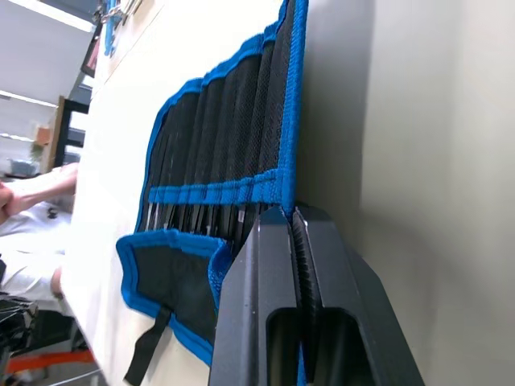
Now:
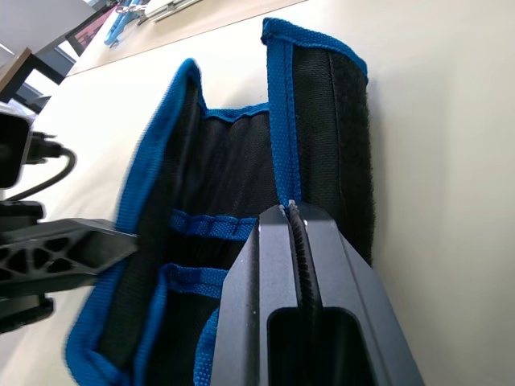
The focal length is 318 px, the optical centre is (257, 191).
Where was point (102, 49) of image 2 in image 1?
[106, 61]
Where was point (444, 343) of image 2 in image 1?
[375, 129]
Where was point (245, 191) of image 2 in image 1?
[221, 102]
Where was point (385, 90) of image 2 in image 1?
out of view
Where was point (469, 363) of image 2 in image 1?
[393, 132]
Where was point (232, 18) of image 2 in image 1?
out of view
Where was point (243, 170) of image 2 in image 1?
[216, 87]
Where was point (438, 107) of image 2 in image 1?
out of view
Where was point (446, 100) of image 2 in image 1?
out of view
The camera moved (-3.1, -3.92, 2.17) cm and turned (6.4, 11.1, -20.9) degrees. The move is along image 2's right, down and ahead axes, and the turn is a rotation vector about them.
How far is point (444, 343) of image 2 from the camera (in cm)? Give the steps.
Same point in image 1: (375, 129)
Lens distortion: small
With the camera's turn undone = (375, 129) rotated by (-6.4, -11.1, 20.9) degrees = (316, 199)
Shift in y = 199 − 343 = -144 px
Pixels from centre = 199 − 191 = 8 px
Depth = (focal length × move down − pixels from centre × move ahead) ÷ shift = (318 × (-3.92) − 8 × 2.17) ÷ (-144) = (-1246.56 − 17.36) ÷ (-144) = -1263.92 ÷ (-144) = 8.8 cm
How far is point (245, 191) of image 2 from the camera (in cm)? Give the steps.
Same point in image 1: (221, 102)
Lens distortion: small
With the camera's turn undone = (221, 102) rotated by (-6.4, -11.1, 20.9) degrees = (188, 118)
Shift in y = 118 − 191 = -73 px
Pixels from centre = 118 − 191 = -73 px
Depth = (focal length × move down − pixels from centre × move ahead) ÷ shift = (318 × (-3.92) − (-73) × 2.17) ÷ (-73) = (-1246.56 − (-158.41)) ÷ (-73) = -1088.15 ÷ (-73) = 14.9 cm
